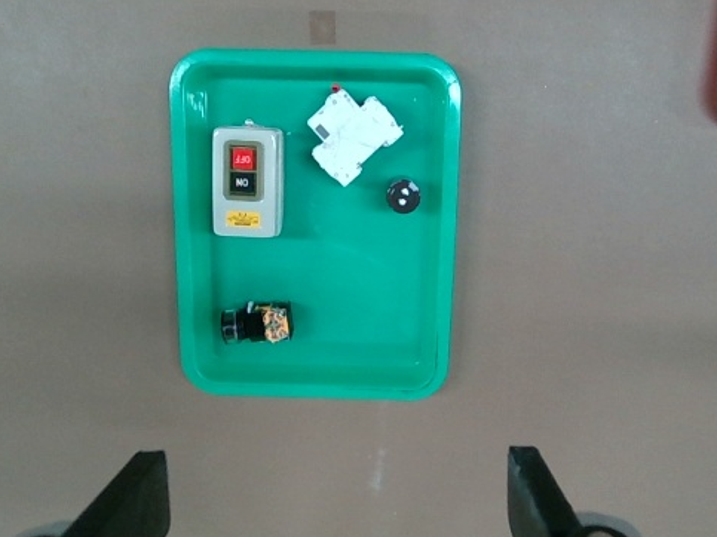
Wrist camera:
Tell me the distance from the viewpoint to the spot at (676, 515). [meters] I'd say 0.631 m.
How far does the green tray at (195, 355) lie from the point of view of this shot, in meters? I'd say 0.576 m.
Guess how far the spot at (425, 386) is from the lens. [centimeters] About 57.9 cm from the camera.
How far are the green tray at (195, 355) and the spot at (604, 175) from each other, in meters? Just about 0.437 m.
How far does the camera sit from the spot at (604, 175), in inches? The camera is 21.4 in from the spot at (604, 175).
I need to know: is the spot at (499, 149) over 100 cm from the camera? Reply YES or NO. NO
